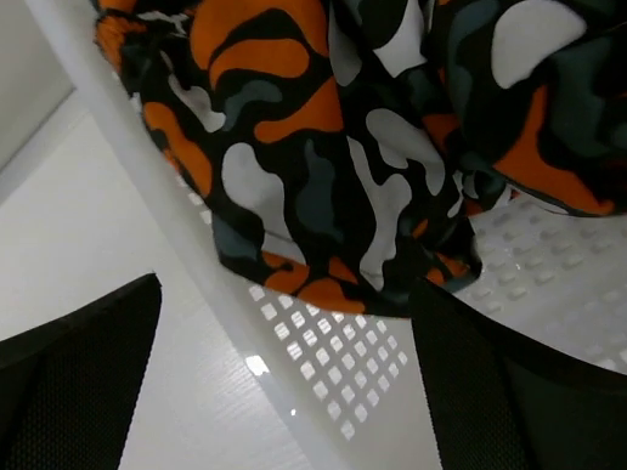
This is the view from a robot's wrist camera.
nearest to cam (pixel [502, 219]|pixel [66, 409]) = pixel [66, 409]
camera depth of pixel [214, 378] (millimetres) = 340
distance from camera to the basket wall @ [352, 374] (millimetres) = 231
